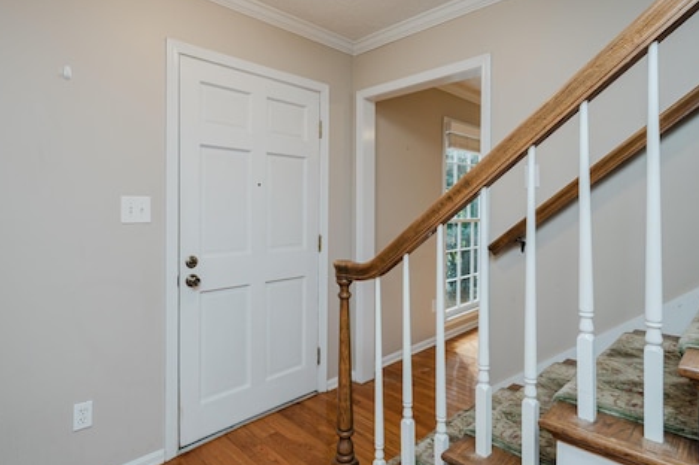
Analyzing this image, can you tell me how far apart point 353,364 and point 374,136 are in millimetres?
1627

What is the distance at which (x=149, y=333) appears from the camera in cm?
194

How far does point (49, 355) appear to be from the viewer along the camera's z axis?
1680 millimetres

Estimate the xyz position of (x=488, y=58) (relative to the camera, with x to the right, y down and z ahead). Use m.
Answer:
(0.75, -0.94, 2.05)

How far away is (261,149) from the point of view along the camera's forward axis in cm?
227

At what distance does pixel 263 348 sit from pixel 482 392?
5.23 feet

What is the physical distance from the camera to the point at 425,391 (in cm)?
268

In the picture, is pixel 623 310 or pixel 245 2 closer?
pixel 623 310

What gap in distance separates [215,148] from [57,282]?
36.0 inches

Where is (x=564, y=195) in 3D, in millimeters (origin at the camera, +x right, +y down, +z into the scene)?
(977, -171, 1757)

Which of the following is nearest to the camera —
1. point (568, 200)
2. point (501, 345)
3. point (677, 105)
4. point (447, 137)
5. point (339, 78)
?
point (677, 105)

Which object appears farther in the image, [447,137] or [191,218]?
[447,137]

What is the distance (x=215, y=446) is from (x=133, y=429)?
42 cm

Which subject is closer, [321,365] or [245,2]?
[245,2]

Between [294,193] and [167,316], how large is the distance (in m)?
0.98

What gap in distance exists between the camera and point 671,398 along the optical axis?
96 centimetres

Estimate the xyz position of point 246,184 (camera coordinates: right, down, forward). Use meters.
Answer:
(-0.58, -0.28, 2.24)

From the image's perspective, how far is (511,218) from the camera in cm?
202

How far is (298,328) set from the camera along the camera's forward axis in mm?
2570

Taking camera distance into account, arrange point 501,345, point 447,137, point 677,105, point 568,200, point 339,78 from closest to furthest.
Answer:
1. point 677,105
2. point 568,200
3. point 501,345
4. point 339,78
5. point 447,137

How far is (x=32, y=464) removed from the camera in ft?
5.49

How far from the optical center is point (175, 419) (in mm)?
2041

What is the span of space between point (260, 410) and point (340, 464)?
1.03 meters
